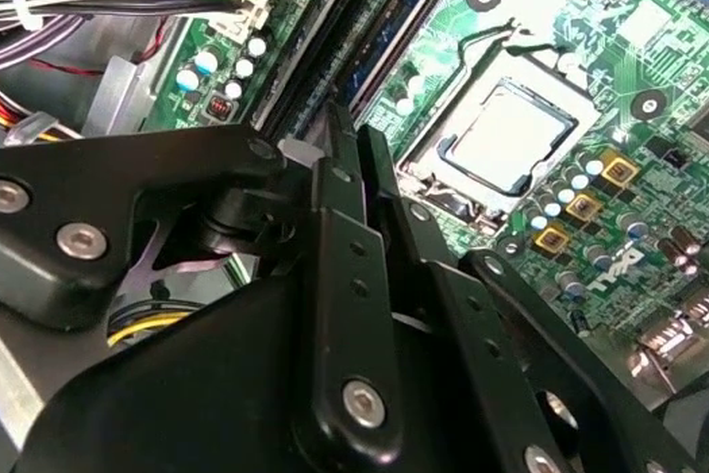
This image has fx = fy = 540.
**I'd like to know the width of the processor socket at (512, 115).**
6.5 cm

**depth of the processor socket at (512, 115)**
19.1 cm

